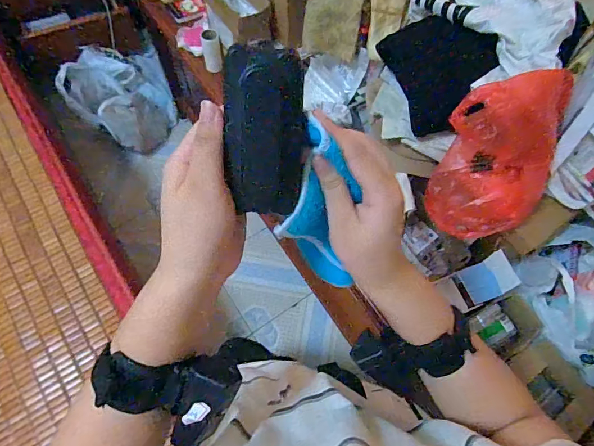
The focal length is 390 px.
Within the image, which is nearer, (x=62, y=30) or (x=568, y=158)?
(x=568, y=158)

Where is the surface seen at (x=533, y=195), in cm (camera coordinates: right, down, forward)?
(40.5, -4.8, 64.0)

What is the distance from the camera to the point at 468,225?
2.141 feet

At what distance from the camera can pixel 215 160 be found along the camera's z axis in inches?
9.98

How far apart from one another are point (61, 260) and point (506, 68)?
38.05 inches

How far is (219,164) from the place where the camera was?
255mm

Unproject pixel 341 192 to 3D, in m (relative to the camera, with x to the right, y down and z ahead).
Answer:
(0.033, -0.022, 0.279)

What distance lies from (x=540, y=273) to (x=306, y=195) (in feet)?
2.03

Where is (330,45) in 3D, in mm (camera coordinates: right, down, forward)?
(72, -371, 814)

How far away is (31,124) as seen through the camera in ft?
3.59

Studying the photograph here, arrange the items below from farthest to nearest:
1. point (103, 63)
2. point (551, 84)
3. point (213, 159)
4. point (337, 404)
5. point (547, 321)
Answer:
1. point (103, 63)
2. point (547, 321)
3. point (551, 84)
4. point (337, 404)
5. point (213, 159)

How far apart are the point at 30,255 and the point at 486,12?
1.03 metres

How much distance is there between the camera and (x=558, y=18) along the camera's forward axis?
54.4 centimetres

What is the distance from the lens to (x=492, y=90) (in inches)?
22.44

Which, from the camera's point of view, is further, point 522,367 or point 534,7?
point 522,367

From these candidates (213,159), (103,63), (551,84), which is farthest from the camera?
(103,63)

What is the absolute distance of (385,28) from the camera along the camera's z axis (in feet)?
2.50

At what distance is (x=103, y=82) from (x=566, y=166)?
153.5cm

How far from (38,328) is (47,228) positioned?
22.8cm

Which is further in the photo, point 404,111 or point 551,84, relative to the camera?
point 404,111

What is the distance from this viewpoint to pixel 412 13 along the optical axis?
74.0cm

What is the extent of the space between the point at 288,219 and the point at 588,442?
66.9cm

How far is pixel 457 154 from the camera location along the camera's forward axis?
24.72 inches
